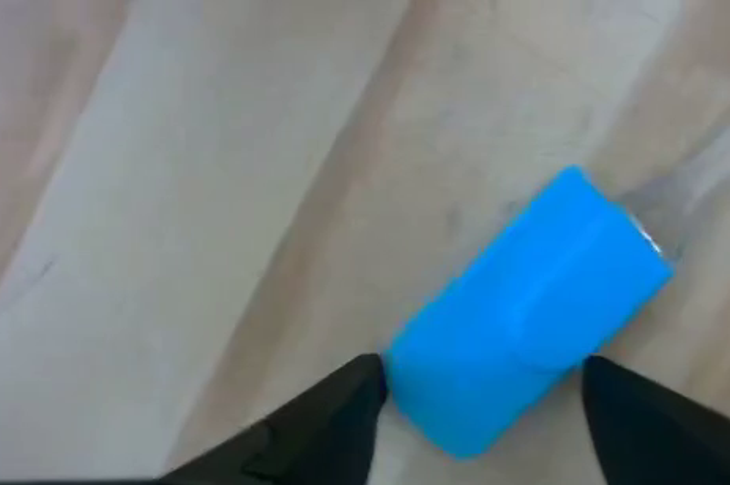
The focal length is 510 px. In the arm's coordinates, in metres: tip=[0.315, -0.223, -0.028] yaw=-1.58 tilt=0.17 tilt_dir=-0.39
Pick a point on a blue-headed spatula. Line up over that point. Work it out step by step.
Blue-headed spatula: at (533, 307)
Going straight down, the gripper lands at: (481, 376)
Gap right in the picture ≈ 0.008 m
Gap up in the picture ≈ 0.017 m
Picture right, in the arm's axes = (cos(yaw), sin(yaw)) = (cos(-1.58), sin(-1.58)) = (-0.009, -1.000)
Picture up, in the arm's axes = (-sin(yaw), cos(yaw)) = (1.000, -0.009)
Move = gap right × picture right + gap up × picture up = 0.008 × (-0.009, -1.000) + 0.017 × (1.000, -0.009) = (0.017, -0.008) m
Goal = tip + move = (0.315, -0.223) + (0.017, -0.008) = (0.332, -0.231) m
Distance to move = √(0.017² + (-0.008)²) = 0.019 m
Lined up to begin with (within 0.02 m)? 0.019 < 0.02, so yes
